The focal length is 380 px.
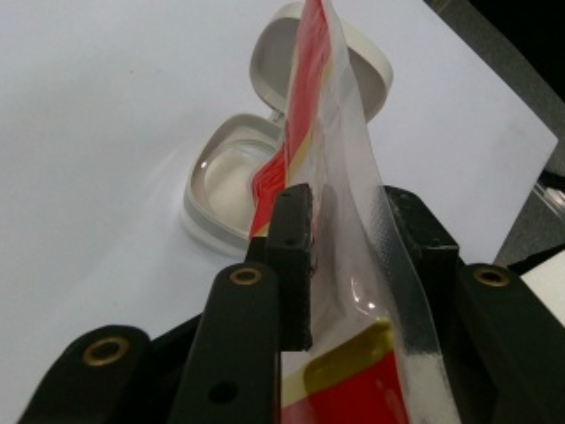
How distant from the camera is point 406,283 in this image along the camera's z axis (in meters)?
0.078

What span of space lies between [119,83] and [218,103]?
0.081m

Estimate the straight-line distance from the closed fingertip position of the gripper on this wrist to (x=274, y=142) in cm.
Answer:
15.4

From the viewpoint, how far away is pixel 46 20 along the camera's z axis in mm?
317

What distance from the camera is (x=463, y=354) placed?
2.85 inches

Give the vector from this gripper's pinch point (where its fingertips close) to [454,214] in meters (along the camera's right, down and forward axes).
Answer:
(0.163, -0.005, 0.276)

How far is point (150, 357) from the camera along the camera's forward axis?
0.212 ft

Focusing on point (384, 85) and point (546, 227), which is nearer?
point (384, 85)

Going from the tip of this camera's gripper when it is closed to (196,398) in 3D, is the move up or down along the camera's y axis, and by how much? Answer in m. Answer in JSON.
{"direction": "down", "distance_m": 0.017}

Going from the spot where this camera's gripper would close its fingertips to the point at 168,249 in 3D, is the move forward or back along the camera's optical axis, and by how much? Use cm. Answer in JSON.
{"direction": "forward", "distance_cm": 19.6}

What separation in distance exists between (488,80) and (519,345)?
0.462 metres

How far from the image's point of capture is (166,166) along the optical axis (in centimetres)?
32.0

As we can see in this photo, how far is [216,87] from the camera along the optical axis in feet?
1.132

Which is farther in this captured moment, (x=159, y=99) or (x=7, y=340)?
(x=159, y=99)

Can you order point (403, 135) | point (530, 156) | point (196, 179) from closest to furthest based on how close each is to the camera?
point (196, 179) → point (403, 135) → point (530, 156)

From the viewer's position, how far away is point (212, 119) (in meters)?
0.339

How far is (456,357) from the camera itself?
75 millimetres

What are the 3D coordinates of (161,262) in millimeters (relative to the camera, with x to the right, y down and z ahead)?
(-94, 39, 306)

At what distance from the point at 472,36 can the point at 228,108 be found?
3.890ft

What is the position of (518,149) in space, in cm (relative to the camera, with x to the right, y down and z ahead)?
(27.4, -7.3, 42.8)

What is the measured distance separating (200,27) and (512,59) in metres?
1.217

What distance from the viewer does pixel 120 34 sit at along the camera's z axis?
1.086 ft

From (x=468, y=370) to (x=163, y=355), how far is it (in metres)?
0.057

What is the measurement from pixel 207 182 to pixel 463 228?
0.923 feet

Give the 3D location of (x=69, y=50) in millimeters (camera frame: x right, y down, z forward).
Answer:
(-171, -130, 317)

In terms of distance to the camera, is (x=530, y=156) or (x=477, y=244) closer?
(x=477, y=244)

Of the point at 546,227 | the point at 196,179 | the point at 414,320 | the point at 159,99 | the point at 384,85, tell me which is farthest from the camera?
the point at 546,227
